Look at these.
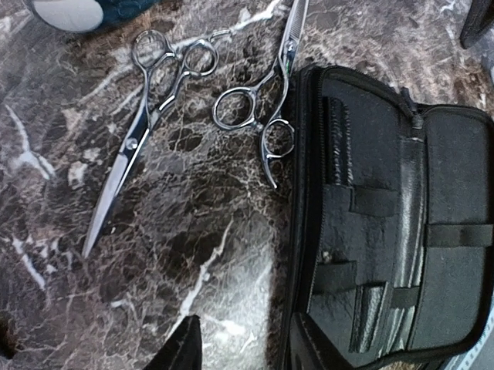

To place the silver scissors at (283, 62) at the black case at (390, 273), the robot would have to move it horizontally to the right in the image.
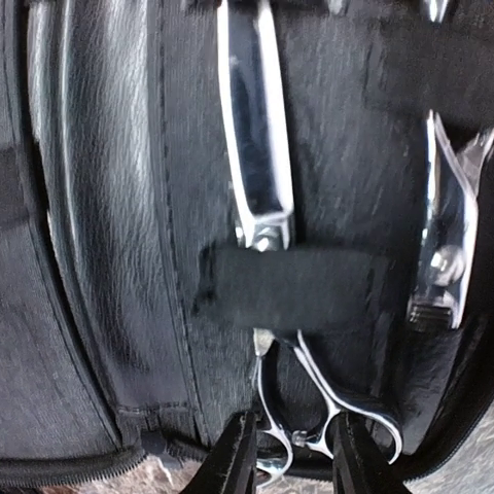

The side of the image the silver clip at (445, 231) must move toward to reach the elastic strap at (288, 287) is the left.
